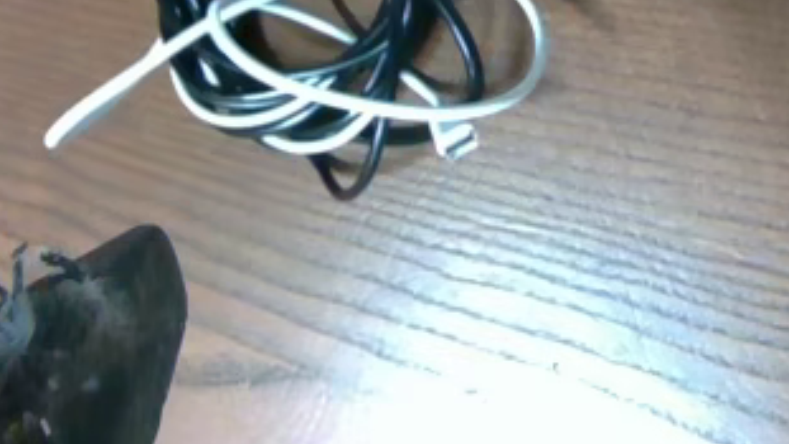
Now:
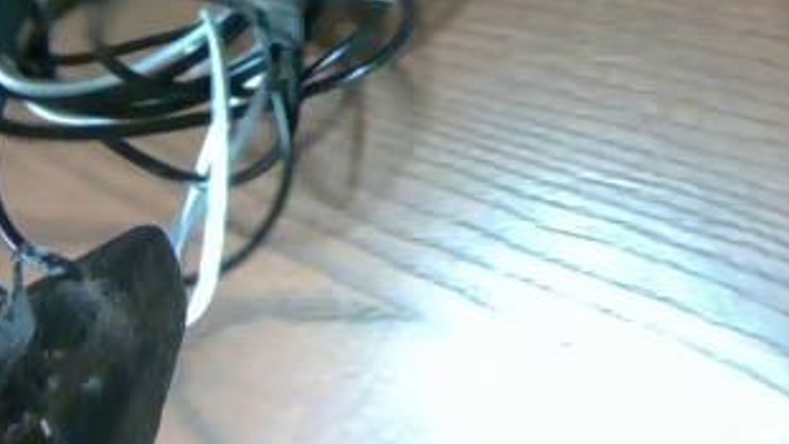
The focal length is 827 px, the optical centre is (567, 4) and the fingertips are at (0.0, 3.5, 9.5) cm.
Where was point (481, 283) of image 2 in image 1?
[385, 335]
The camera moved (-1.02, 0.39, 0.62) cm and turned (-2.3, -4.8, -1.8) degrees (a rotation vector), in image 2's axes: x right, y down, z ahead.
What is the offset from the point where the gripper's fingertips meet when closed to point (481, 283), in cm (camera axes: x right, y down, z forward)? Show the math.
Same point in image 1: (385, 335)
Lens distortion: small
With the camera's turn undone = (385, 335) rotated by (2.3, 4.8, 1.8) degrees = (449, 288)
Parallax in x = 449 - 481 = -32 px
Pixels from centre = 449 - 567 = -118 px
Depth = (focal length * move right - pixels from centre * move ahead) / parallax = (827 * (-1.02) - (-118) * 0.62) / (-32) = (-843.54 - (-73.16)) / (-32) = -770.38 / (-32) = 24.1 cm
Right of the camera = (x - centre x) * depth / focal length = (481 - 567) * 24.1 / 827 = -2.5 cm
Down from the camera = (y - centre y) * depth / focal length = (283 - 4) * 24.1 / 827 = 8.1 cm
From the fingertips = (right, down, depth) - fingertips = (-2.5, 8.1, 24.1) - (0.0, 3.5, 9.5) = (-2.5, 4.6, 14.6) cm
Would the fingertips close on that exact spot? no
